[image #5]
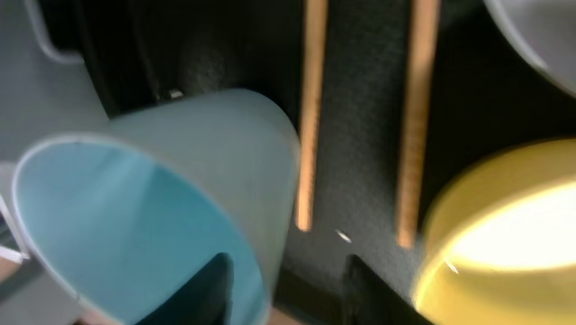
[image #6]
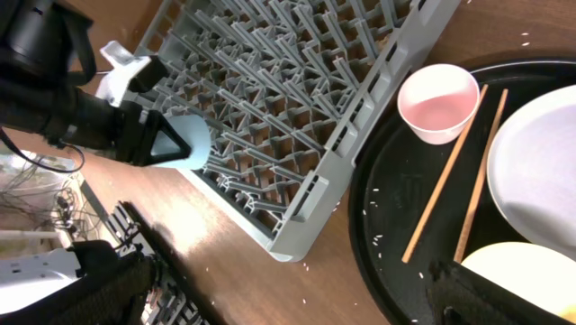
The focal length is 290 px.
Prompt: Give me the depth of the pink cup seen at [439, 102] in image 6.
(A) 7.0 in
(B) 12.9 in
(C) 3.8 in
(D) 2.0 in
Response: (B) 12.9 in

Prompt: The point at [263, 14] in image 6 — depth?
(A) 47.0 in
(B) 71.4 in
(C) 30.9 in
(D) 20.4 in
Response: (D) 20.4 in

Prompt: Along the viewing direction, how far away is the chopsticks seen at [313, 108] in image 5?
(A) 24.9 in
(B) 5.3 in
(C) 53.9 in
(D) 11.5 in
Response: (B) 5.3 in

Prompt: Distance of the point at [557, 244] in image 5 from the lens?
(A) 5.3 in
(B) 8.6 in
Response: (A) 5.3 in

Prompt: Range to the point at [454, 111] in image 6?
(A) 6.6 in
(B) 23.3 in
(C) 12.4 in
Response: (C) 12.4 in

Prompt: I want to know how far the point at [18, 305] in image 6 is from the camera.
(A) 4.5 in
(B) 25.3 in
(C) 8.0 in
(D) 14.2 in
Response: (D) 14.2 in

